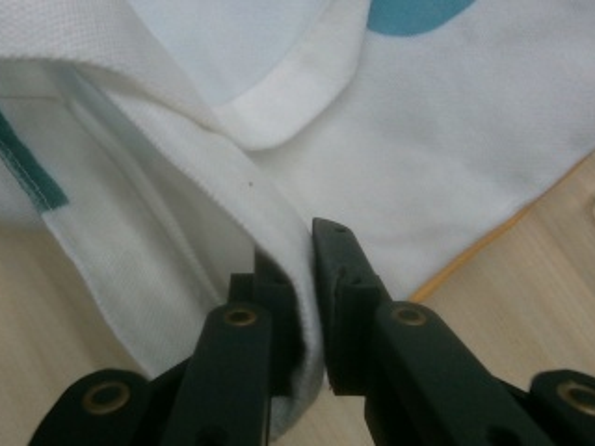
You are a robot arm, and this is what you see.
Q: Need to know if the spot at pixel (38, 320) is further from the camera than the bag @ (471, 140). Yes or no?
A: No
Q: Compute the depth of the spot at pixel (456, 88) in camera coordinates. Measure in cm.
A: It's roughly 17.9 cm from the lens.
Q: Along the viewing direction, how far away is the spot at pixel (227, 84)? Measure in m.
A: Close to 0.161 m.
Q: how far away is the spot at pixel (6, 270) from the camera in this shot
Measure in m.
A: That's 0.136 m.
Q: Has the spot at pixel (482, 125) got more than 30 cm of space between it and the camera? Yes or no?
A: No
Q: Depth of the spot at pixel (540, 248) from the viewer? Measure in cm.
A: Roughly 17.7 cm.
